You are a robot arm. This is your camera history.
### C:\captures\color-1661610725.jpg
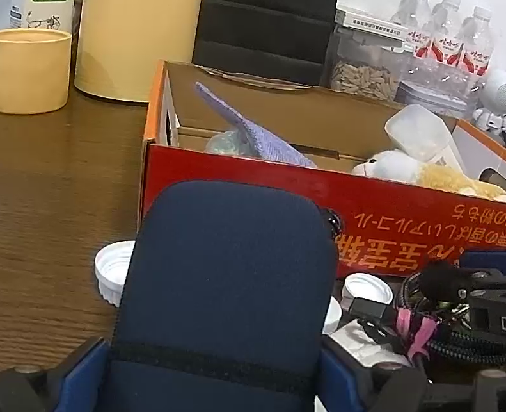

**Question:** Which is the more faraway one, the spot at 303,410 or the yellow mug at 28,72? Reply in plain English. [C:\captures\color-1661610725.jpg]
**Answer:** It's the yellow mug at 28,72.

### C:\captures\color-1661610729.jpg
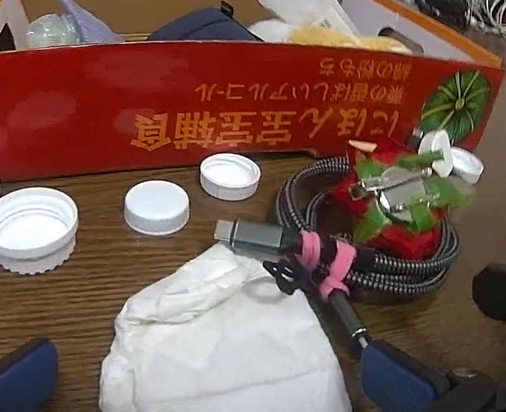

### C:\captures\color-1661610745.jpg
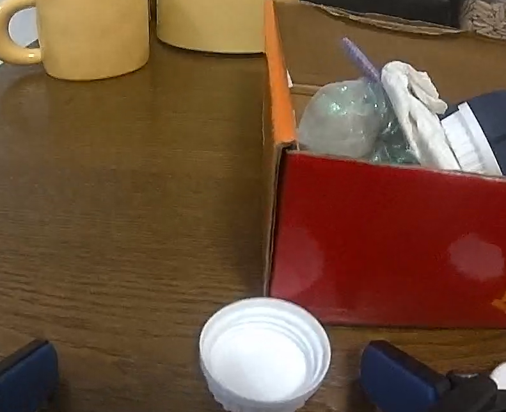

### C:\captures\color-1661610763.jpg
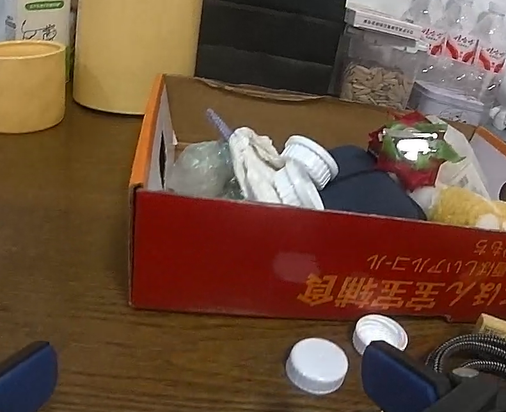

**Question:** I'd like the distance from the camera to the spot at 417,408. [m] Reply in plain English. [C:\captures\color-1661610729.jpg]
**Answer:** Estimated at 0.101 meters.

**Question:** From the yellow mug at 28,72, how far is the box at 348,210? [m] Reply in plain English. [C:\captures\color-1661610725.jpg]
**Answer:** Roughly 0.347 meters in a straight line.

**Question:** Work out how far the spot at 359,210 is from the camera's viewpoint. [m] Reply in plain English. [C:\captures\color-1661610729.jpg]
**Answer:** 0.204 meters.

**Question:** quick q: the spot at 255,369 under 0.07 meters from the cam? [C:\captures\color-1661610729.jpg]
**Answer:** no

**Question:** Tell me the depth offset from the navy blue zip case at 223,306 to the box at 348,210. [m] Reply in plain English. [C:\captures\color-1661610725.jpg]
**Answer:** The box at 348,210 sits 0.131 meters further back.

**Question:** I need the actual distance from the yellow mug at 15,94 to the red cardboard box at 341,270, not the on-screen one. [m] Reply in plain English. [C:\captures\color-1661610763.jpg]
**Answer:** Estimated: 0.344 meters.

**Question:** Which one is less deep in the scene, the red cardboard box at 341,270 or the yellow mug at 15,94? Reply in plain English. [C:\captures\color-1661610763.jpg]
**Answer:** That would be the red cardboard box.

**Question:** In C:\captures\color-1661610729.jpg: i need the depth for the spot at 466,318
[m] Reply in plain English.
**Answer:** The depth is 0.195 meters.

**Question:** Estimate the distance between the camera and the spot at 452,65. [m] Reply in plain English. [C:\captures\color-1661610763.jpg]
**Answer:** Looks like 0.713 meters.

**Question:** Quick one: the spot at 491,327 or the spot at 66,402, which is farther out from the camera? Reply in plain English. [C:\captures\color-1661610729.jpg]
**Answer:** The spot at 491,327 is the more distant one.

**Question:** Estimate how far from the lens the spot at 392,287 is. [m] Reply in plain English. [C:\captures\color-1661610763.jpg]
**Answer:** Depth: 0.254 meters.

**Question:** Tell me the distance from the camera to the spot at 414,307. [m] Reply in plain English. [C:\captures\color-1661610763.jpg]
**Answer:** Maybe 0.265 meters.

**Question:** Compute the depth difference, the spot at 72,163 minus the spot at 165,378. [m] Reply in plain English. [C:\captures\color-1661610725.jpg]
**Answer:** My estimate is 0.243 meters.

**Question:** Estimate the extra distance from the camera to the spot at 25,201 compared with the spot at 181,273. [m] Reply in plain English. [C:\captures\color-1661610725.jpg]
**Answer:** Roughly 0.163 meters.

